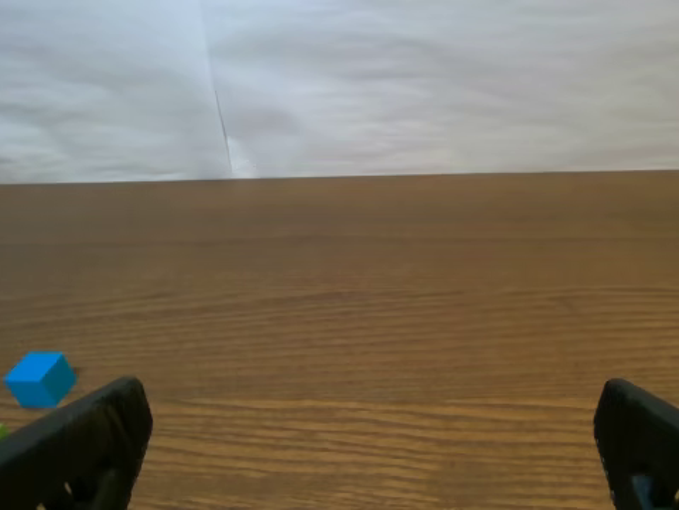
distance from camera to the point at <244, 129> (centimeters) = 62.1
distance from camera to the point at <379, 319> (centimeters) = 38.2
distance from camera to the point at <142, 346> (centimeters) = 37.8
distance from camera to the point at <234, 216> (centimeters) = 56.1
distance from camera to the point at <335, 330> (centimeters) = 37.4
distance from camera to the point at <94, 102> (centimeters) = 62.4
